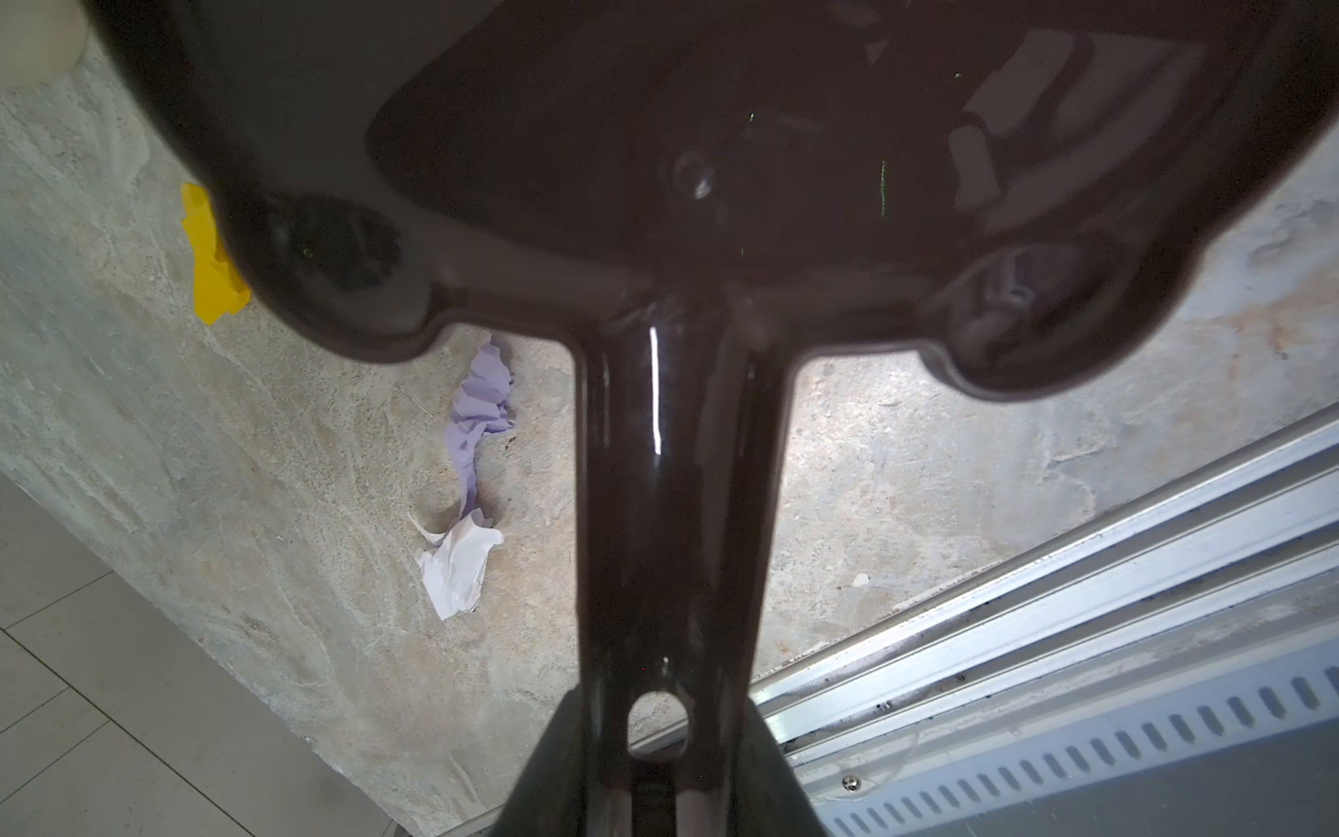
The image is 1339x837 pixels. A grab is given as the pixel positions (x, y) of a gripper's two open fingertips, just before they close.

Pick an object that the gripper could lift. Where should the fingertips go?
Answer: [[423, 522], [506, 575]]

